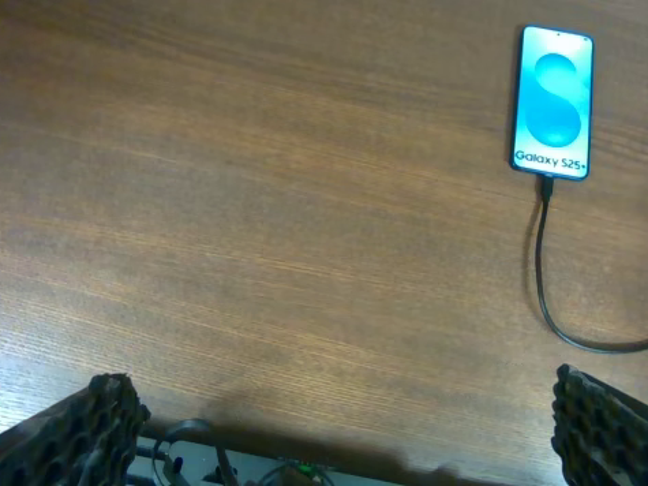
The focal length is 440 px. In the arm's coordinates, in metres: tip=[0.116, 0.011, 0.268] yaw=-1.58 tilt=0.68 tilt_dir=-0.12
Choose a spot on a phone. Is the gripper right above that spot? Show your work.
Phone: at (555, 71)
Going straight down, the gripper lands at: (318, 355)
Error right in the picture ~ 0.227 m
Error up in the picture ~ 0.272 m
Picture right, in the arm's axes = (cos(yaw), sin(yaw)) = (cos(-1.58), sin(-1.58)) = (-0.009, -1.000)
Picture up, in the arm's axes = (-sin(yaw), cos(yaw)) = (1.000, -0.009)
Move = error right * picture right + error up * picture up = 0.227 * (-0.009, -1.000) + 0.272 * (1.000, -0.009) = (0.270, -0.229) m
Goal = tip + move = (0.116, 0.011) + (0.270, -0.229) = (0.386, -0.218) m
Length of the move = sqrt(0.270**2 + (-0.229)**2) = 0.354 m
Lined up (within 0.02 m)? 0.354 >= 0.02, so no
